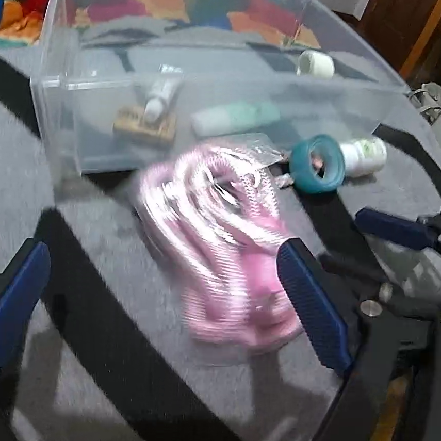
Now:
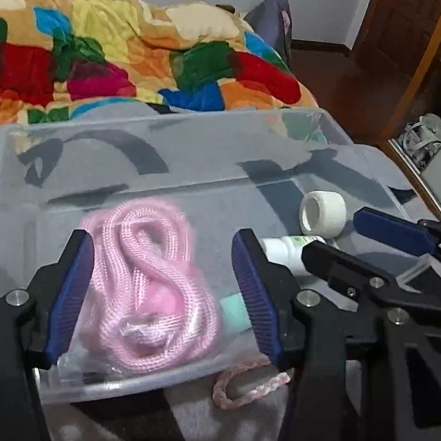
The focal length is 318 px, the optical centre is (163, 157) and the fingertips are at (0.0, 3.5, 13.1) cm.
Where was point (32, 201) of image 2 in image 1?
[73, 41]
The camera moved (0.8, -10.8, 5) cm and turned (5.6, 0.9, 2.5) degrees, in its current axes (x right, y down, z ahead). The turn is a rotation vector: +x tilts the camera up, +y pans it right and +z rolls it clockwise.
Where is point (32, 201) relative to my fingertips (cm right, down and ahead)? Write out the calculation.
Same point in image 1: (73, 41)
Lens distortion: too large to triangulate
Depth ≈ 22.2 cm
Right of the camera ≈ -9.8 cm
Down from the camera ≈ 3.3 cm
From the fingertips = (right, down, depth) − fingertips = (-9.8, 3.3, 22.2) − (0.0, 3.5, 13.1) = (-9.8, -0.2, 9.1) cm
Between the fingers? no
